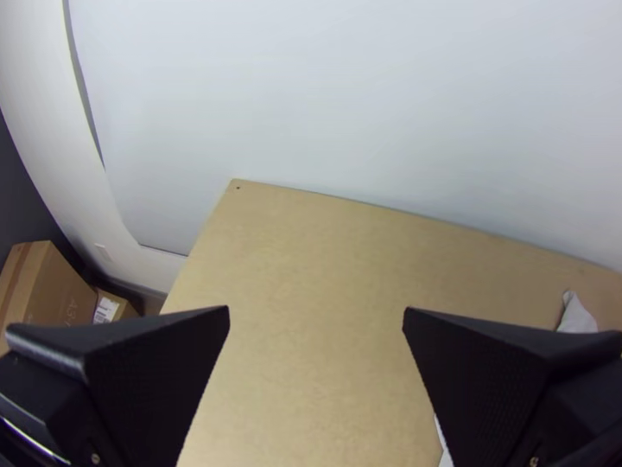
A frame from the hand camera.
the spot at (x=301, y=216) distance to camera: 22.3 in.
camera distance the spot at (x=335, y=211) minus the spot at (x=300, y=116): 3.3 in.
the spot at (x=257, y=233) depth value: 20.7 in.
